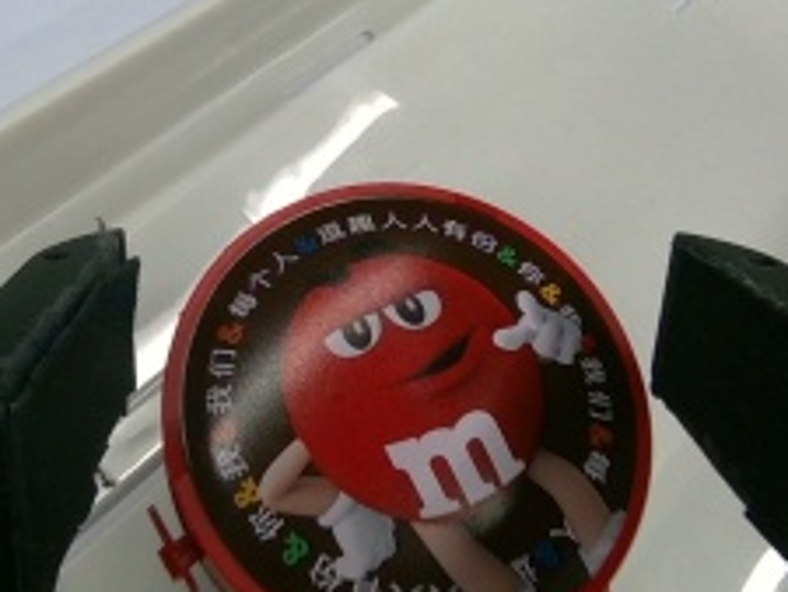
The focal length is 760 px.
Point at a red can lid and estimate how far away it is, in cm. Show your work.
Pixel: (408, 408)
Edge pixels: (166, 415), (646, 415)
Span in the image = 646 − 166 = 480 px
Physical span ≈ 6.1 cm
Distance from the camera = focal length × physical span / span in the image = 760 × 6.1 / 480 = 9.7 cm
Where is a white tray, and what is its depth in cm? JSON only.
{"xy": [656, 29], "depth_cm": 23.9}
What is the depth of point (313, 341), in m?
0.099
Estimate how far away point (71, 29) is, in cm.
21.9
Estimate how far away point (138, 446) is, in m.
0.166
